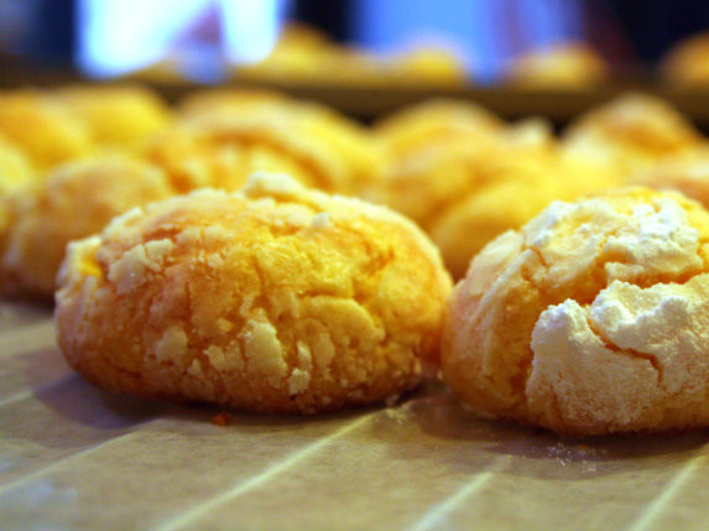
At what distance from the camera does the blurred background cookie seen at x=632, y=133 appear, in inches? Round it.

The blurred background cookie seen at x=632, y=133 sits about 18 inches away.

